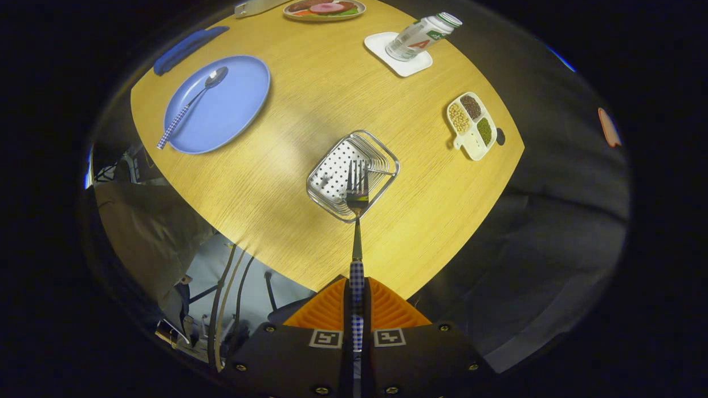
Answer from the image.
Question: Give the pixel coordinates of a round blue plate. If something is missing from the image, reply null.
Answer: (235, 104)

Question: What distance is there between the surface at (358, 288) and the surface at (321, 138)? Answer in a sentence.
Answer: The distance separating the surface at (358, 288) and the surface at (321, 138) is roughly 9.7 in.

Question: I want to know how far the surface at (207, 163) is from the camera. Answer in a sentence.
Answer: The surface at (207, 163) lies at roughly 9.1 in from the camera.

